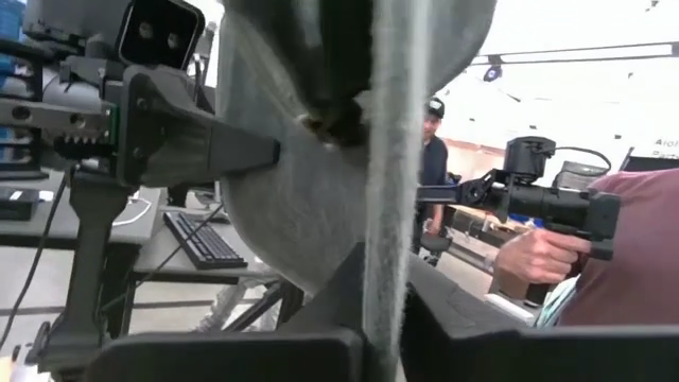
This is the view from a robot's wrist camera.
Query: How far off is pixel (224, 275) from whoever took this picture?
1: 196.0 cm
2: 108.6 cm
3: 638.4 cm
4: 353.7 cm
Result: 2
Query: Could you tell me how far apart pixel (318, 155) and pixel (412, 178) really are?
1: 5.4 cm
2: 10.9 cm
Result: 2
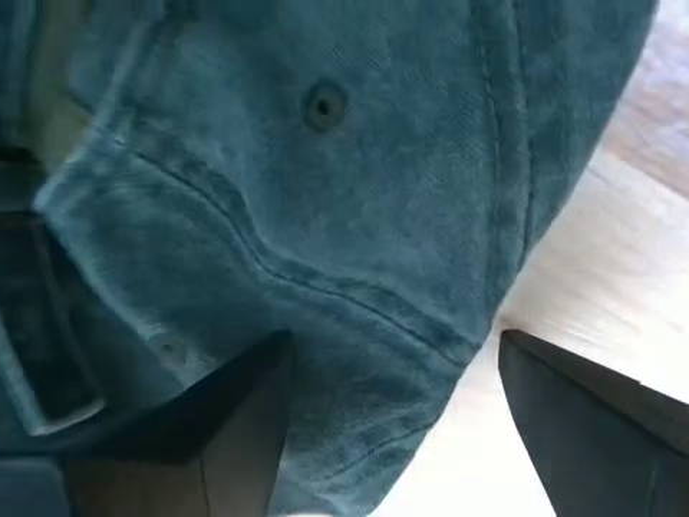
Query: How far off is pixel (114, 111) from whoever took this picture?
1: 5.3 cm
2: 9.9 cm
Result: 2
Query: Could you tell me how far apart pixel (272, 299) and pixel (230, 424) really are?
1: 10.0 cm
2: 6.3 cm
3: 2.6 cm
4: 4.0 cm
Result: 4
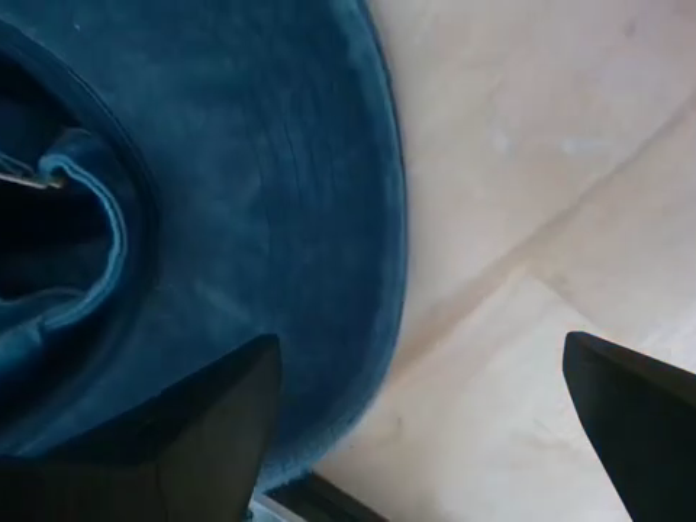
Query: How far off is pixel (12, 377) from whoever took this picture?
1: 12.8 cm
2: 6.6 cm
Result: 1
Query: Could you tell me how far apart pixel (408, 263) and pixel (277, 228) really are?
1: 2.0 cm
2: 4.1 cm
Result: 2
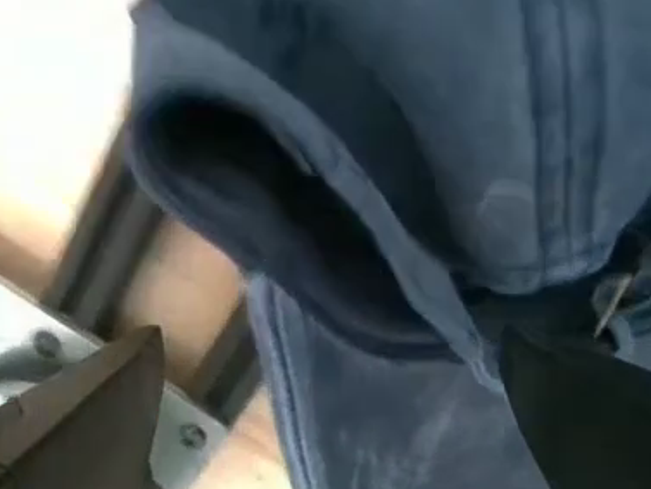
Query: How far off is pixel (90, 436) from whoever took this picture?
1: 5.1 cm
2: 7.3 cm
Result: 2
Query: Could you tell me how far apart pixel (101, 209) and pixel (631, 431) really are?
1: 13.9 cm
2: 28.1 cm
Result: 1
